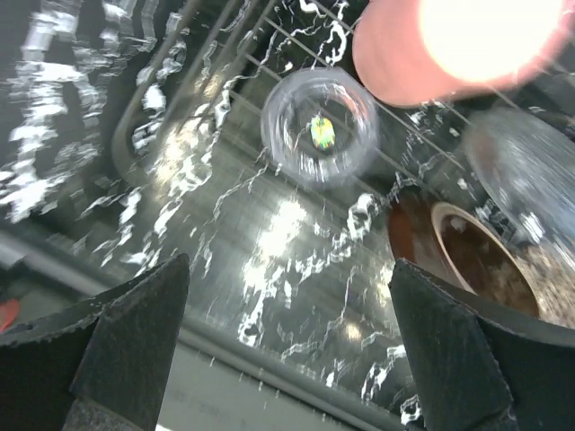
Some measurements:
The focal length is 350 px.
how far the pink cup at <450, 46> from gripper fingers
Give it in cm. 11.8 cm.
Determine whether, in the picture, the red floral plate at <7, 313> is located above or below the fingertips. Below.
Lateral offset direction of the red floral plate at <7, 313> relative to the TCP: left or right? Left.
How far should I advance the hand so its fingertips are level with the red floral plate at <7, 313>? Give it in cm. 8.2 cm.
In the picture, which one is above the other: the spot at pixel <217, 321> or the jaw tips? The jaw tips.
